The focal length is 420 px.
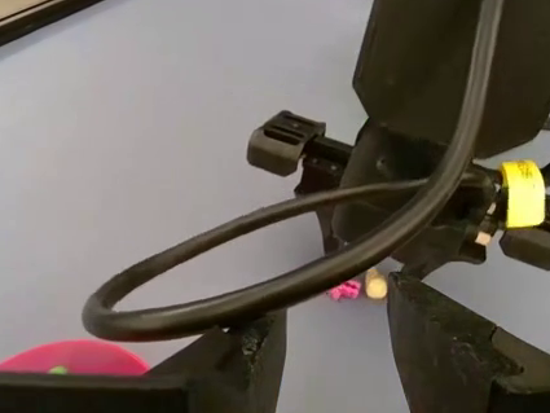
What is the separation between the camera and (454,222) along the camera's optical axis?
17.0 cm

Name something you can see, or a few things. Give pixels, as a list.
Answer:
- black cable [278, 293]

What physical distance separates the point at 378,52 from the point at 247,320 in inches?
3.92

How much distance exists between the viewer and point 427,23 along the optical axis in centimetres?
12.5

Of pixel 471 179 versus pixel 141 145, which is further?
pixel 141 145

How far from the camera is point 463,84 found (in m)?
0.131

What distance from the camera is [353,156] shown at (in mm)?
192

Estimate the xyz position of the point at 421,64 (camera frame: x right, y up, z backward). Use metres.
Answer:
(0.047, 0.045, -0.133)

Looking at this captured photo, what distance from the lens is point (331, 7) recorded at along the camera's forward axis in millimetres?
565

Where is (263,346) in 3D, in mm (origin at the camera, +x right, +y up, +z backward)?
(-2, -23, -69)

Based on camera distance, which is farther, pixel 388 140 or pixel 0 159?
pixel 0 159

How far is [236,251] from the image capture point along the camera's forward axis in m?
0.310

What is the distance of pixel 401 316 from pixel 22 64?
493 mm

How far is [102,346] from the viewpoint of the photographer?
8.63 inches

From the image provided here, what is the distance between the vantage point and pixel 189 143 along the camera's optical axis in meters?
0.383

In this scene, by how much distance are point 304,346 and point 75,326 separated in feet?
0.484

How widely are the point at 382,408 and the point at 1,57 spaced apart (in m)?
0.496
